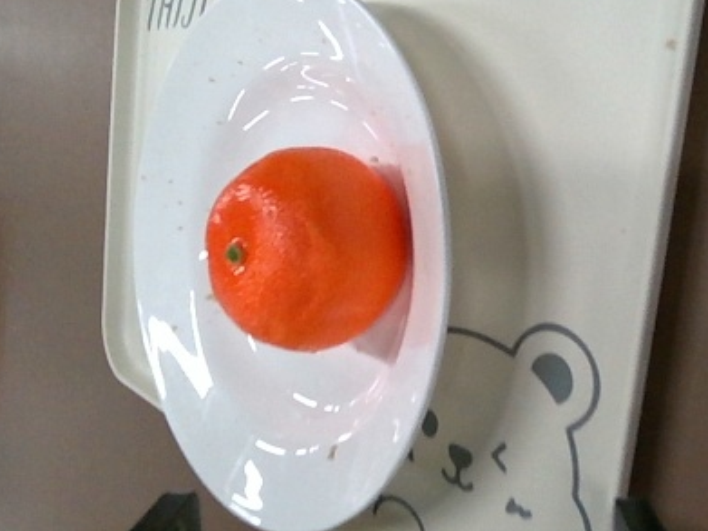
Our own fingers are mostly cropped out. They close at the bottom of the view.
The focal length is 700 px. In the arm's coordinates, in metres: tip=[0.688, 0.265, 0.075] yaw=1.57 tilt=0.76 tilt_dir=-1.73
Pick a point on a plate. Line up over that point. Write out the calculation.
Plate: pixel (283, 455)
Spot straight below the gripper: (584, 446)
Gap right in the image ≈ -0.135 m
Gap up in the image ≈ -0.025 m
Image right, in the arm's axes = (cos(yaw), sin(yaw)) = (cos(1.57), sin(1.57)) = (0.001, 1.000)
Image up, in the arm's axes = (-sin(yaw), cos(yaw)) = (-1.000, 0.001)
Move = gap right * image right + gap up * image up = -0.135 * (0.001, 1.000) + (-0.025) * (-1.000, 0.001) = (0.025, -0.135) m
Target = tip + move = (0.688, 0.265) + (0.025, -0.135) = (0.713, 0.130) m
Length of the move = sqrt(0.025^2 + (-0.135)^2) = 0.137 m
Lined up before moving (within 0.02 m)? 0.137 >= 0.02, so no
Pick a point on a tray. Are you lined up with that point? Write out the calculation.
Tray: pixel (600, 93)
Spot straight below the gripper: (584, 446)
Gap right in the image ≈ 0.008 m
Gap up in the image ≈ 0.108 m
Image right, in the arm's axes = (cos(yaw), sin(yaw)) = (cos(1.57), sin(1.57)) = (0.001, 1.000)
Image up, in the arm's axes = (-sin(yaw), cos(yaw)) = (-1.000, 0.001)
Move = gap right * image right + gap up * image up = 0.008 * (0.001, 1.000) + 0.108 * (-1.000, 0.001) = (-0.108, 0.008) m
Target = tip + move = (0.688, 0.265) + (-0.108, 0.008) = (0.580, 0.273) m
Length of the move = sqrt((-0.108)^2 + 0.008^2) = 0.108 m
Lined up (within 0.02 m)? 0.108 >= 0.02, so no
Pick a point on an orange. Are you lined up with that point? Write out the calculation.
Orange: pixel (312, 247)
Spot straight below the gripper: (584, 446)
Gap right in the image ≈ -0.064 m
Gap up in the image ≈ 0.063 m
Image right, in the arm's axes = (cos(yaw), sin(yaw)) = (cos(1.57), sin(1.57)) = (0.001, 1.000)
Image up, in the arm's axes = (-sin(yaw), cos(yaw)) = (-1.000, 0.001)
Move = gap right * image right + gap up * image up = -0.064 * (0.001, 1.000) + 0.063 * (-1.000, 0.001) = (-0.063, -0.064) m
Target = tip + move = (0.688, 0.265) + (-0.063, -0.064) = (0.625, 0.201) m
Length of the move = sqrt((-0.063)^2 + (-0.064)^2) = 0.090 m
Lined up (within 0.02 m)? 0.090 >= 0.02, so no
